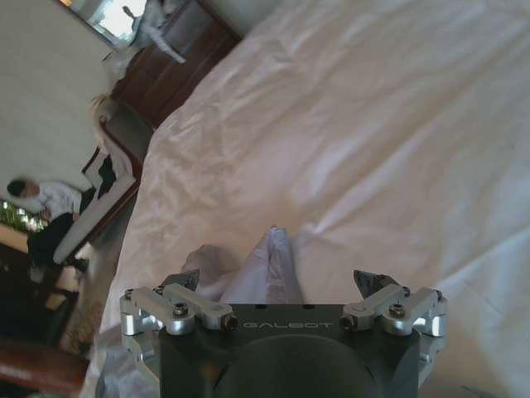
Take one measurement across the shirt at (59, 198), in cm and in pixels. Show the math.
True size ≈ 38.3 cm
Endpoints: (59, 182), (59, 215)
Size in pixels = 215 − 182 = 33 px
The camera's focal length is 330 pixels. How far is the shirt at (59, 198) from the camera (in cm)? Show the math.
Depth = focal length × true size ÷ size in pixels = 330 × 38.3 ÷ 33 = 383.0 cm
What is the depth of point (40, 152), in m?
3.632
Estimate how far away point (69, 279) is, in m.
4.083
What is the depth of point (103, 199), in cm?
327.2
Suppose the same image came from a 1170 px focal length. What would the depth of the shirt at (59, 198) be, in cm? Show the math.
Depth = focal length × true size ÷ size in pixels = 1170 × 38.3 ÷ 33 = 1357.9 cm
